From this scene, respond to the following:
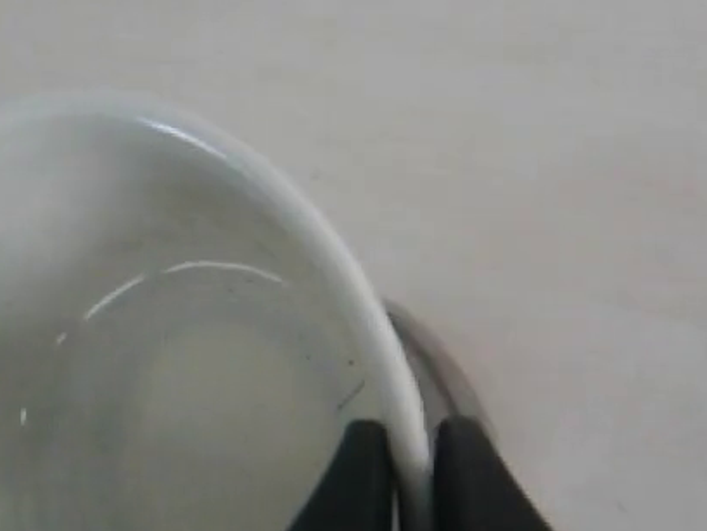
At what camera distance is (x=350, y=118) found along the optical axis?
0.35 m

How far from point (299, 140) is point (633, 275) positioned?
0.498 ft

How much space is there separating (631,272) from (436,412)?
88mm

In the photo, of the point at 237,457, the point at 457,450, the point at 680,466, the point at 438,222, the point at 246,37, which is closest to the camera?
the point at 457,450

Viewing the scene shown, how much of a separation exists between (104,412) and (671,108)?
208 millimetres

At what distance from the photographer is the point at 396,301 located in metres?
0.33

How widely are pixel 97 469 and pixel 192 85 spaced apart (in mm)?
259

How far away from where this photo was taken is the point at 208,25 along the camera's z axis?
39.4 cm

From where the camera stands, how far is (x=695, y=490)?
0.27 meters

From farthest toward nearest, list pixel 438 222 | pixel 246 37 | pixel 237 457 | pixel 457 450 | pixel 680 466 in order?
pixel 246 37, pixel 438 222, pixel 680 466, pixel 237 457, pixel 457 450

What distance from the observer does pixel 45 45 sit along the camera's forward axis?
0.45m

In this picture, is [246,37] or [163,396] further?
[246,37]

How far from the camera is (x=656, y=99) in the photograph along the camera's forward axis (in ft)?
0.93

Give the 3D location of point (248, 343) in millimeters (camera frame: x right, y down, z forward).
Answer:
(-19, 14, 161)

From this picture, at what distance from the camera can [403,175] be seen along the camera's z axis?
332 mm

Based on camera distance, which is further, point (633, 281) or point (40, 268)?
point (633, 281)

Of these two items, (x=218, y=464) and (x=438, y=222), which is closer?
(x=218, y=464)

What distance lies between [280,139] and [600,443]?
0.594ft

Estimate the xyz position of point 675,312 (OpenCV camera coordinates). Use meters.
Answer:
(0.105, 0.015, 0.274)

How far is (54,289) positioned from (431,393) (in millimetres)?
178

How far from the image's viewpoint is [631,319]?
28.0 centimetres

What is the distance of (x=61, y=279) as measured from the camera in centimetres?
16.5

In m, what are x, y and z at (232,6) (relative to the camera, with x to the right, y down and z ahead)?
(-0.054, -0.116, 0.387)
